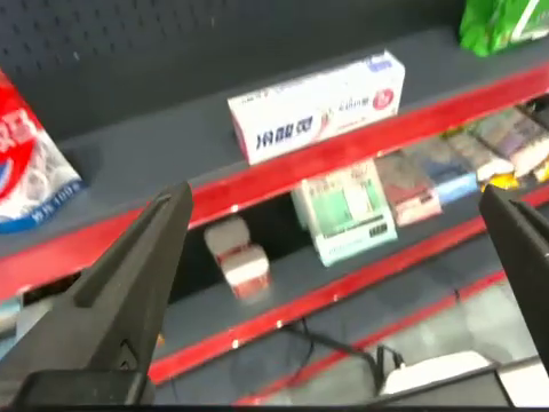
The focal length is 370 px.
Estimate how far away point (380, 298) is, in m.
1.176
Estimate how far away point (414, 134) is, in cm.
46.3
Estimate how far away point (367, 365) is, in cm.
115.7
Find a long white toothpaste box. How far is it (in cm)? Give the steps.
Pixel: (300, 112)
Edge pixels: (312, 74), (331, 137)
Size in pixels = √((331 - 312)² + (137 - 74)²) = 66 px
Physical size ≈ 6.9 cm
Depth = focal length · physical size / size in pixels = 370 · 6.9 / 66 = 38.7 cm
